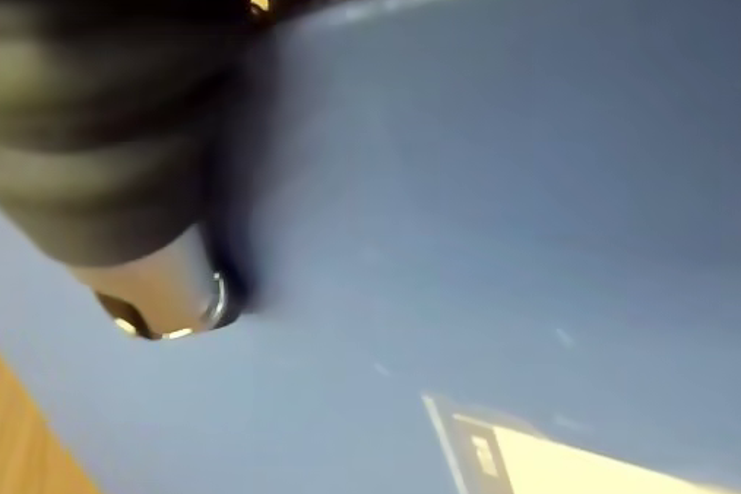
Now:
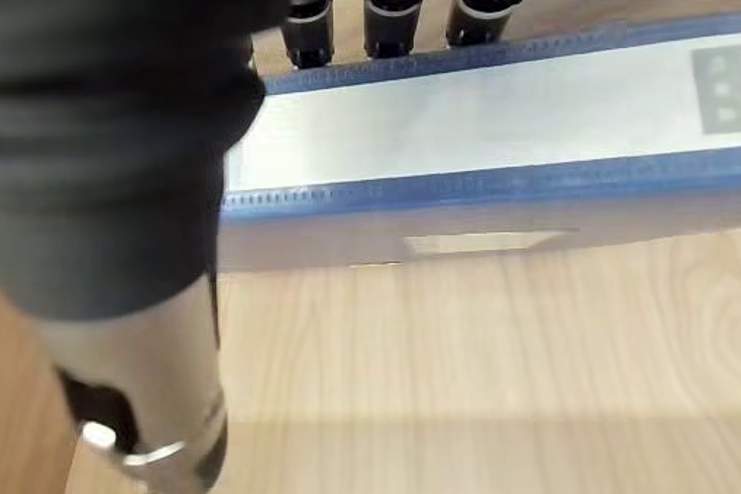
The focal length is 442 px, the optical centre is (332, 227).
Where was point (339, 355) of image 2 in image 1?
hidden
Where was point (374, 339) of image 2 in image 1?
hidden
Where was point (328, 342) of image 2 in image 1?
hidden
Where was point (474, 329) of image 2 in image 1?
hidden
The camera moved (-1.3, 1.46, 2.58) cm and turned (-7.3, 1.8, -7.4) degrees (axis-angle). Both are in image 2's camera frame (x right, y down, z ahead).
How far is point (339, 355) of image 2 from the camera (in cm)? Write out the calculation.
In image 1: hidden, so can't triangulate
Depth by eye ≈ 33.0 cm
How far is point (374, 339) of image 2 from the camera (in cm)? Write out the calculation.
In image 1: hidden, so can't triangulate
Depth by eye ≈ 32.8 cm
